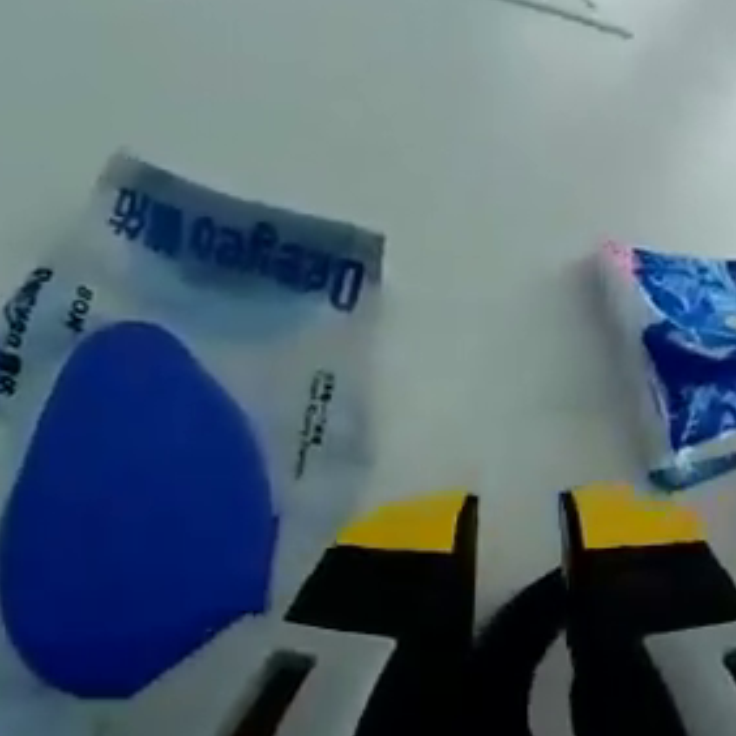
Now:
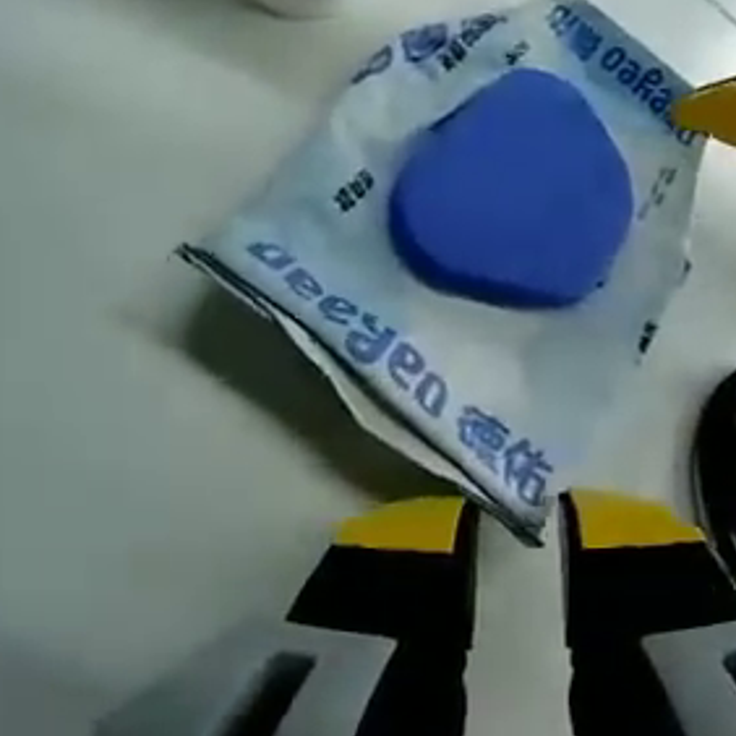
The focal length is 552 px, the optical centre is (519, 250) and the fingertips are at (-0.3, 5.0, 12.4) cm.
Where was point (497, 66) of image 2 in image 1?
[62, 347]
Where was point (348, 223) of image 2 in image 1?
out of view
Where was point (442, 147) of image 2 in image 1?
[24, 529]
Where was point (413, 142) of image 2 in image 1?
[3, 531]
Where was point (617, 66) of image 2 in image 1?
[212, 246]
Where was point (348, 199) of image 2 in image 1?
out of view
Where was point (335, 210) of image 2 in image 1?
out of view
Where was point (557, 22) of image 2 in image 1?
[125, 218]
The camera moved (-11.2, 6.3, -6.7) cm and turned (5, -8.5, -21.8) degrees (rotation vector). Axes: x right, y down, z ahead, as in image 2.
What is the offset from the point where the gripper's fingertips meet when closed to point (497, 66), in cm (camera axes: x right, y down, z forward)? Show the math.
Match in image 1: (62, 347)
Lens distortion: too large to triangulate
Estimated depth ≈ 20.4 cm
Right of the camera ≈ -0.9 cm
Down from the camera ≈ -7.1 cm
Offset = (right, down, depth) - fingertips = (-0.9, -7.1, 20.4) - (-0.3, 5.0, 12.4) = (-0.6, -12.1, 8.0) cm
If I closed now, would that point be between the fingertips? no
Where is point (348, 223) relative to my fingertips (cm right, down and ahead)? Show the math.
Match in image 1: out of view, so can't triangulate
Estimated depth ≈ 13.8 cm
Right of the camera = (x - centre x) * depth / focal length = (348 - 519) * 13.8 / 552 = -4.3 cm
Down from the camera = (y - centre y) * depth / focal length = (223 - 250) * 13.8 / 552 = -0.7 cm
Offset = (right, down, depth) - fingertips = (-4.3, -0.7, 13.8) - (-0.3, 5.0, 12.4) = (-4.0, -5.7, 1.4) cm
If I closed now, would that point be between the fingertips? no
